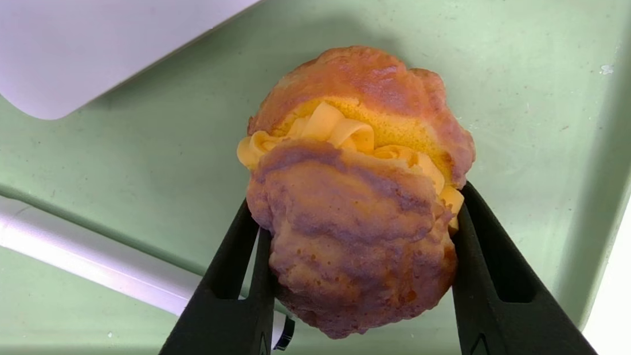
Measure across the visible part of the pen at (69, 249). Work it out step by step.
True span ≈ 1.8 cm
Edge pixels: (62, 269), (79, 226)
Span in the image = √((79 - 62)² + (269 - 226)²) = 46 px
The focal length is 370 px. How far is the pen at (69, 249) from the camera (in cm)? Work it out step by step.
Distance = focal length · true span / span in the image = 370 · 1.8 / 46 = 14.5 cm
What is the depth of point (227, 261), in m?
0.098
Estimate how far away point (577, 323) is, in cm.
15.6
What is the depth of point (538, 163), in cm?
12.9
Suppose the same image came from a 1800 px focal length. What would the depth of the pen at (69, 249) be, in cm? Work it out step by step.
Distance = focal length · true span / span in the image = 1800 · 1.8 / 46 = 70.4 cm
